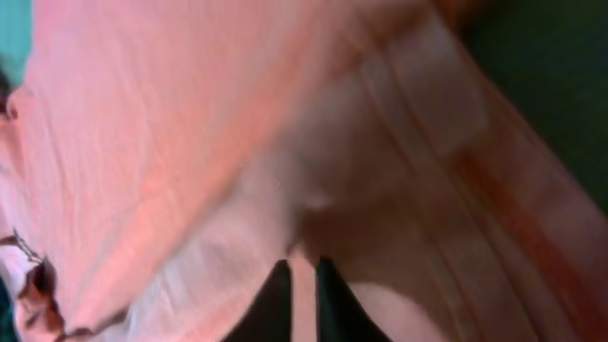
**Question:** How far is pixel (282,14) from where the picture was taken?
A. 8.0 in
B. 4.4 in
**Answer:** B

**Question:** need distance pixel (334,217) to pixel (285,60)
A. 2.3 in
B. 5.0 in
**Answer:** A

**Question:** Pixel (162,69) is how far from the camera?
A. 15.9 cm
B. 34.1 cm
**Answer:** A

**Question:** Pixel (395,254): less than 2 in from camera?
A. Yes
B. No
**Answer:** B

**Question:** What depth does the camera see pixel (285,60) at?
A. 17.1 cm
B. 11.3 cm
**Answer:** B

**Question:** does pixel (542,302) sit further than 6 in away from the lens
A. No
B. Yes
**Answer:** A

